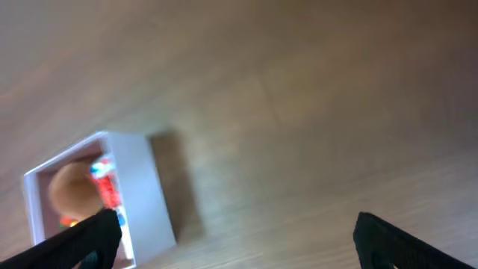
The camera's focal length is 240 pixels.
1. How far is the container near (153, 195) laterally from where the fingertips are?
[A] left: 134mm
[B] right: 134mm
[A]
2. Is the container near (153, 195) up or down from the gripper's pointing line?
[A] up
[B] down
[B]
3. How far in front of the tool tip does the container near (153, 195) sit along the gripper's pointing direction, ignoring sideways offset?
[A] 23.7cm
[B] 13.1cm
[A]
